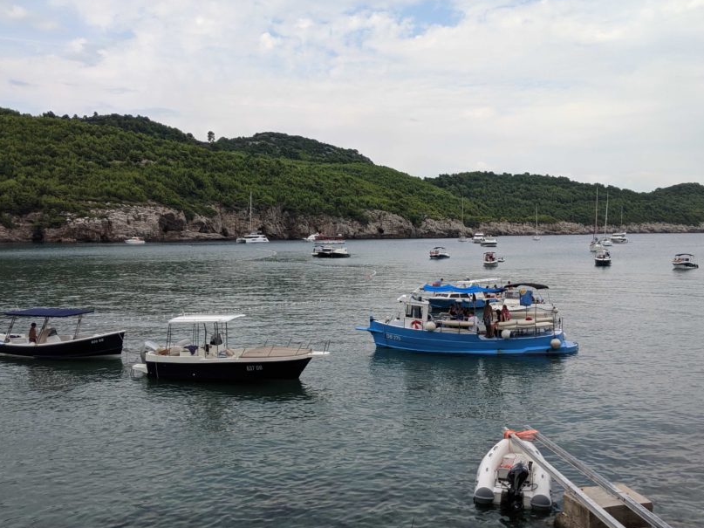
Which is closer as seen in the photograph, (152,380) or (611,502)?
(611,502)

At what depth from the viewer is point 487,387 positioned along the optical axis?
3151 cm

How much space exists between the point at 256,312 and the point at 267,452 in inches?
1302

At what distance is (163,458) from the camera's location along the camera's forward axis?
22.1 m

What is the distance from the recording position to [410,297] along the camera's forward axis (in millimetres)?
43766

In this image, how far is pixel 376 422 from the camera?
2569 centimetres

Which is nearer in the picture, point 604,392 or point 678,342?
point 604,392

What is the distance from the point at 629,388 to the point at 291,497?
65.7ft

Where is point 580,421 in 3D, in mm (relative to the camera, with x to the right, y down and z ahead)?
(9927, 6841, 25351)

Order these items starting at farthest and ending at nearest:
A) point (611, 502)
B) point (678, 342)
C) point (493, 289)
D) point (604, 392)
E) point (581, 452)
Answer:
point (493, 289) → point (678, 342) → point (604, 392) → point (581, 452) → point (611, 502)

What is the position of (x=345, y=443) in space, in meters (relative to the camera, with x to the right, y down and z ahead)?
(-0.22, 6.99, 23.16)

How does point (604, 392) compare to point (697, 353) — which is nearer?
point (604, 392)

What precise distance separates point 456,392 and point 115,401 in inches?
662

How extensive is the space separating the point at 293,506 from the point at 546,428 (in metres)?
11.8

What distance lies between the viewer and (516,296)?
54163 millimetres

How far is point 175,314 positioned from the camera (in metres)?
53.0

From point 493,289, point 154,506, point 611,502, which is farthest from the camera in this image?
point 493,289

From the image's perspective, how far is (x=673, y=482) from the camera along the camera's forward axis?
61.9ft

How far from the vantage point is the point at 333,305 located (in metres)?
60.3

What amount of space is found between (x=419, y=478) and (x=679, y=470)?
29.4ft

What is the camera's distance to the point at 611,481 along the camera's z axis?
19146 mm

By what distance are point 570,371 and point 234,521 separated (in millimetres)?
23675

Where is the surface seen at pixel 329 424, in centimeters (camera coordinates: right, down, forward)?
(-95, 685, 2547)
